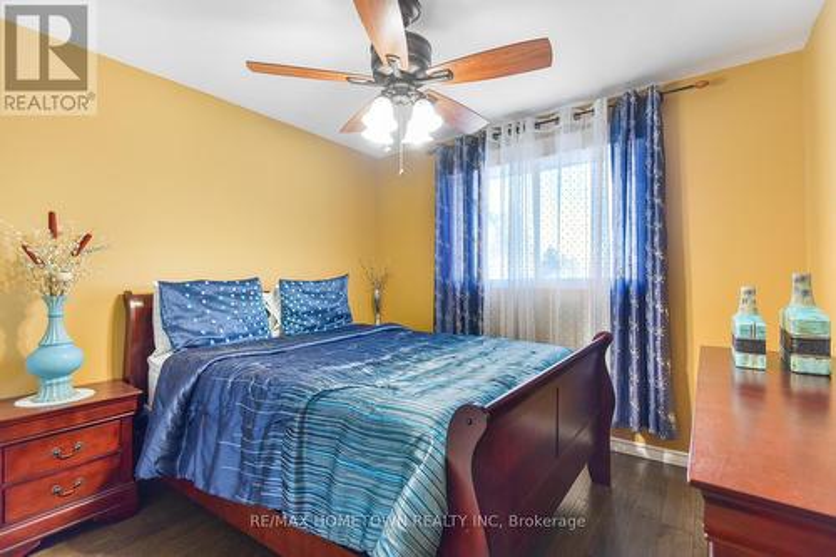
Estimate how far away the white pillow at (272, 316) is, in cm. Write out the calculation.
Edges: (269, 291), (278, 335)
Physical size: about 34.4 cm
Size in the image = sqrt((278 - 269)^2 + (335 - 291)^2) = 45 px
Focal length: about 390 px
Depth = focal length * physical size / size in the image = 390 * 34.4 / 45 = 298.1 cm
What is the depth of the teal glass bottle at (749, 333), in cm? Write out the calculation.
Edges: (749, 285), (749, 369)
Physical size: about 29.9 cm
Size in the image = 369 - 285 = 84 px
Depth = focal length * physical size / size in the image = 390 * 29.9 / 84 = 138.8 cm
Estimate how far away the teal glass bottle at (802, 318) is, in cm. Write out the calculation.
Edges: (805, 273), (805, 374)
Physical size: about 32.7 cm
Size in the image = 374 - 273 = 101 px
Depth = focal length * physical size / size in the image = 390 * 32.7 / 101 = 126.3 cm
